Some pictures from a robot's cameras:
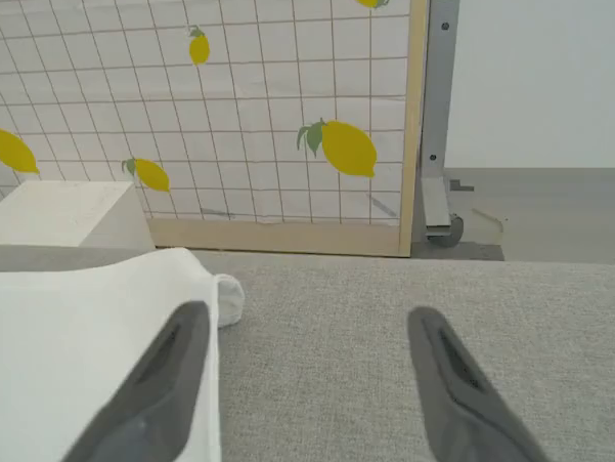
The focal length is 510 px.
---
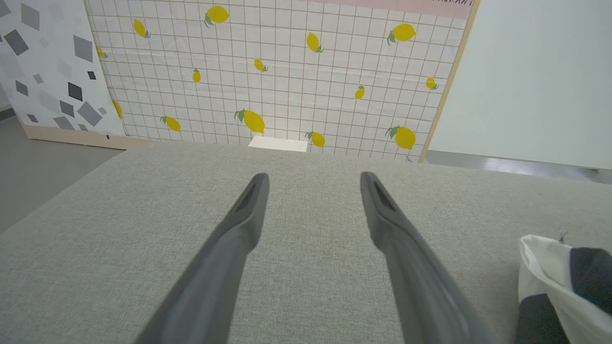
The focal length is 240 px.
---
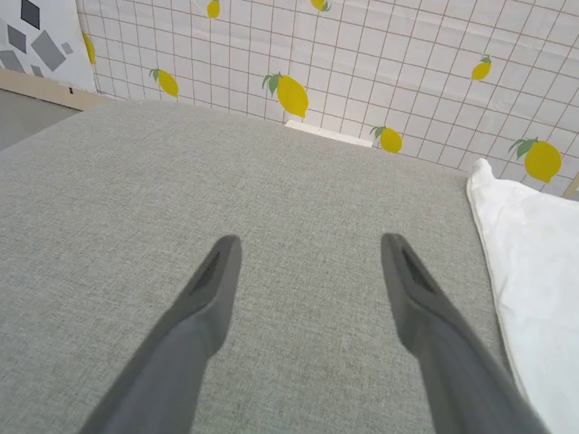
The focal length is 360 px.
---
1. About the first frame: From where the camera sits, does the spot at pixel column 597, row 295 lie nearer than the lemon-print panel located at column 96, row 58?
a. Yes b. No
a
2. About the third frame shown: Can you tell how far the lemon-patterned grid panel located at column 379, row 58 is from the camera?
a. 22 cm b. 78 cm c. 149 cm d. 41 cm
b
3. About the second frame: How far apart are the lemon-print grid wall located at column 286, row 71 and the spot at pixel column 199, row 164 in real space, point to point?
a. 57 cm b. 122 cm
a
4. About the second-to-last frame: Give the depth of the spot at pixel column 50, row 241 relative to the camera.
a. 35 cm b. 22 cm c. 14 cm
b
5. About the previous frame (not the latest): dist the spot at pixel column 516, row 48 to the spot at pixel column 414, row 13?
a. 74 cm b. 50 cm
b
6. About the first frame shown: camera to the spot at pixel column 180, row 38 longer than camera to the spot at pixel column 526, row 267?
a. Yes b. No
a
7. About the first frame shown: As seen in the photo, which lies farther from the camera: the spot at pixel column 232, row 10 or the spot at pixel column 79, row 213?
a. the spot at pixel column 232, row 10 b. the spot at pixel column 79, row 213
b
